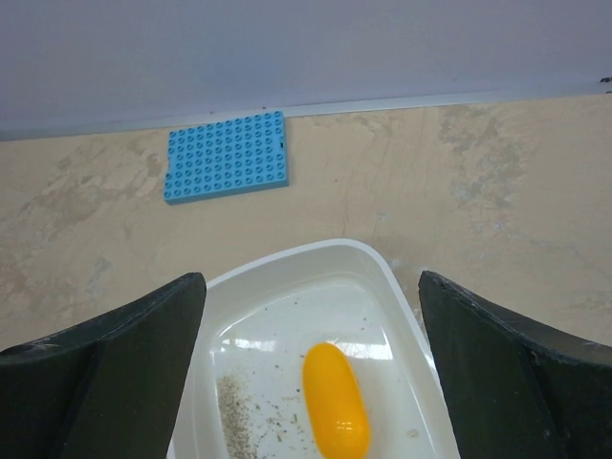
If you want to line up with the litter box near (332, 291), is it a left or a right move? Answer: Right.
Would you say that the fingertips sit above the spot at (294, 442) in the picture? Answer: Yes.
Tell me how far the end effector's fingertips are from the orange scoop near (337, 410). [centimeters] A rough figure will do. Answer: 28 cm.
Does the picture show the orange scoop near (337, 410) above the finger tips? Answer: No.
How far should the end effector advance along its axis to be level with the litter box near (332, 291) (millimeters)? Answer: 171 mm.
